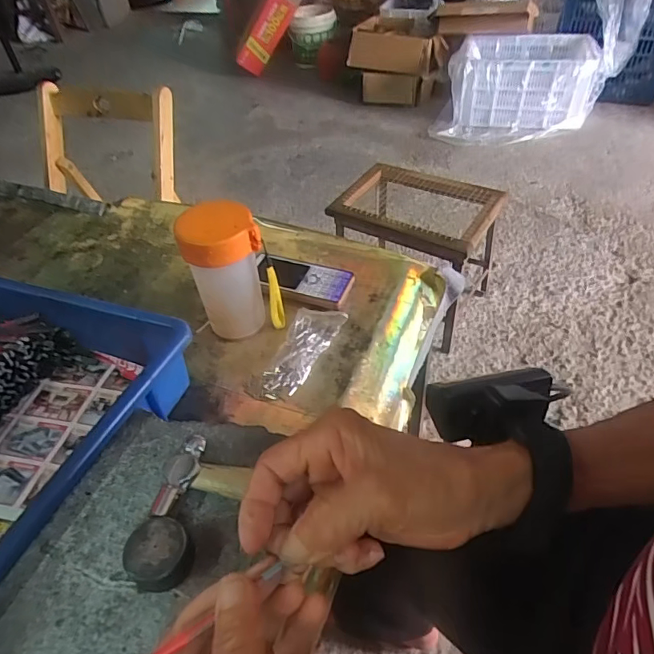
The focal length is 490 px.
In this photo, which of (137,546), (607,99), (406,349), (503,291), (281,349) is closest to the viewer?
(137,546)

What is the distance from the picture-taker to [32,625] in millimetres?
281

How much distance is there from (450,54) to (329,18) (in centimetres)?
79.4

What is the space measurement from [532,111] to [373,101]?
72.9 centimetres

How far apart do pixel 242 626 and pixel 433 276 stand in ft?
1.489

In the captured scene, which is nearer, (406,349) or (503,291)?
(406,349)

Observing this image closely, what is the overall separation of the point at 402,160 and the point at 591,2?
103.7 centimetres

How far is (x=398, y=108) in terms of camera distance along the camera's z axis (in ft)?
7.433

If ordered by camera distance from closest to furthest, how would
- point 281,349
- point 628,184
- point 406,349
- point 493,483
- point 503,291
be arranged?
1. point 493,483
2. point 281,349
3. point 406,349
4. point 503,291
5. point 628,184

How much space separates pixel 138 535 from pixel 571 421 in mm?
980

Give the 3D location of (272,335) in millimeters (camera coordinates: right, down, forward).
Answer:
(-57, 9, 516)

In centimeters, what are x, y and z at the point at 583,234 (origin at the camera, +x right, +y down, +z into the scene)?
(78.3, -28.3, 148.9)

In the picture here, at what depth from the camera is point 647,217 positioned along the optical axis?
5.042 feet

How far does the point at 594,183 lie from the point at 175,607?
1.842 meters

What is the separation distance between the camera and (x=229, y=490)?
1.057ft

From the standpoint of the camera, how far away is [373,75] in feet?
7.272

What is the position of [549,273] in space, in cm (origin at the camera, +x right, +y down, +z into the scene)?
(63.0, -15.1, 137.8)

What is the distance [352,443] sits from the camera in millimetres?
227

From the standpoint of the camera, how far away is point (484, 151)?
6.288 ft

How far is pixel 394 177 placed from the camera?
1.212 m

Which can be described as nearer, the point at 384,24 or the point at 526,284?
the point at 526,284

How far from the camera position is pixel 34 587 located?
0.296m
